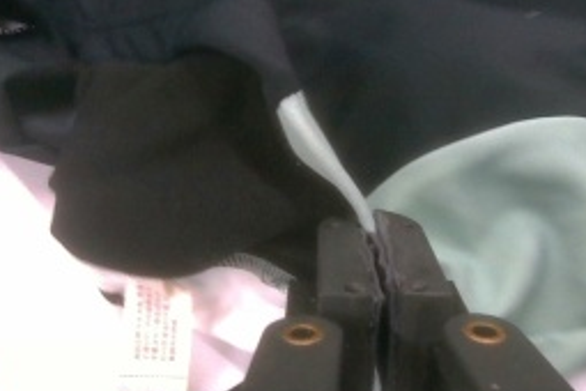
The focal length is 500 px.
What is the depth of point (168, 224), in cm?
14.0
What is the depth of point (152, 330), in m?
0.159
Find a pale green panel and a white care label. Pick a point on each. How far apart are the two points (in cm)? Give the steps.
Pale green panel: at (580, 212), depth ≈ 16.3 cm
White care label: at (148, 334), depth ≈ 15.9 cm
Difference across the image ≈ 14.5 cm
Depth difference = 16.3 − 15.9 = 0.4 cm
Straight-line distance = √(difference across the image² + depth difference²) = √(14.5² + 0.4²) = 14.5 cm
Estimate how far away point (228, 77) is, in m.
0.147
